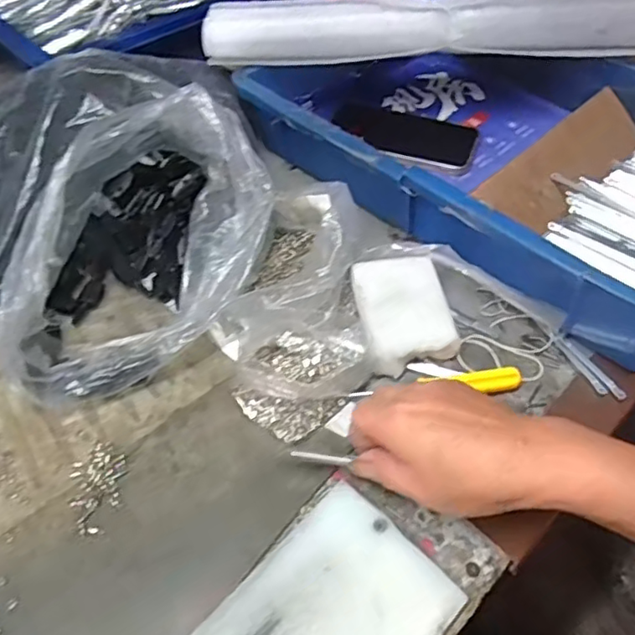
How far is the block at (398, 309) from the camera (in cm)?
43.3
